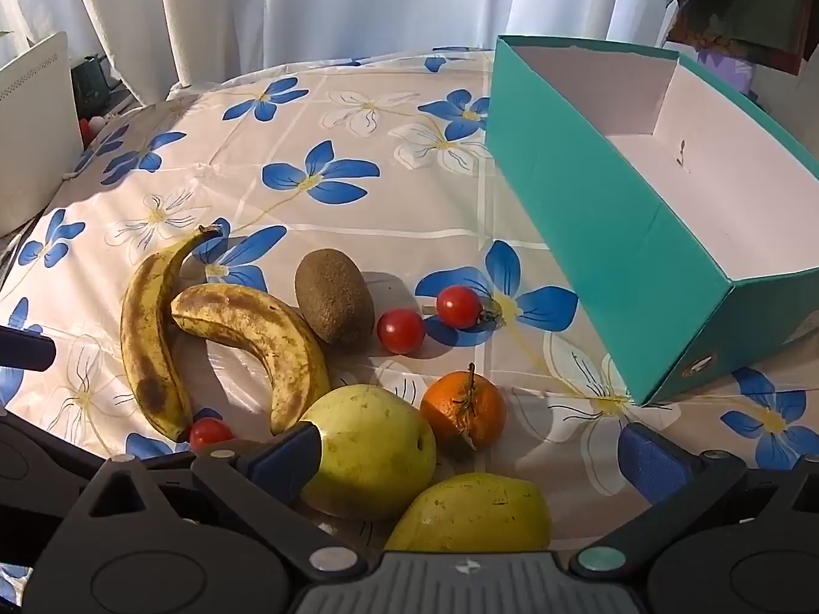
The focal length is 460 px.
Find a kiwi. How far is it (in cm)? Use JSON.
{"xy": [335, 301], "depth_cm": 24.2}
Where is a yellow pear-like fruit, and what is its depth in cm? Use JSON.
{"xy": [470, 513], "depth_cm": 16.1}
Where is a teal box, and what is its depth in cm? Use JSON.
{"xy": [589, 130], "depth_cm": 23.7}
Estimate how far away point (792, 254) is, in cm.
31.5
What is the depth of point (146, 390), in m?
0.208
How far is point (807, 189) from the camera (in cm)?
28.4
